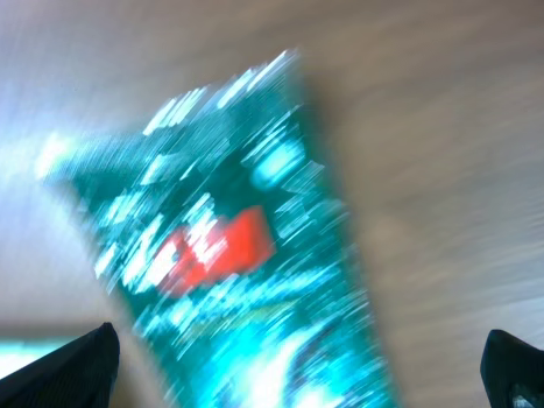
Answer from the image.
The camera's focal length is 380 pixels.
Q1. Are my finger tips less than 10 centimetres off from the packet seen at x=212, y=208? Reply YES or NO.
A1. NO

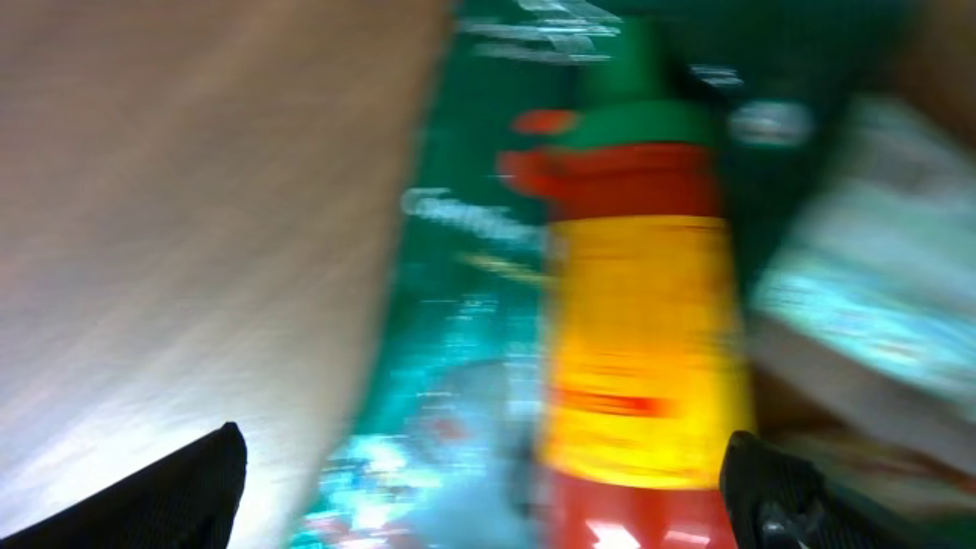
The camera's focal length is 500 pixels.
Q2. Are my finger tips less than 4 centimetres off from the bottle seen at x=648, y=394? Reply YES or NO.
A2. NO

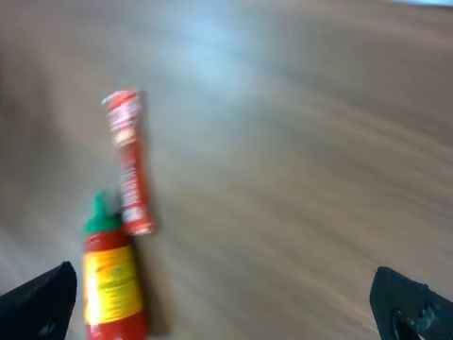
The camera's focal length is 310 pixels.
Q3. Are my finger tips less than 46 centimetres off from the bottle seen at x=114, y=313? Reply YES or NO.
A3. YES

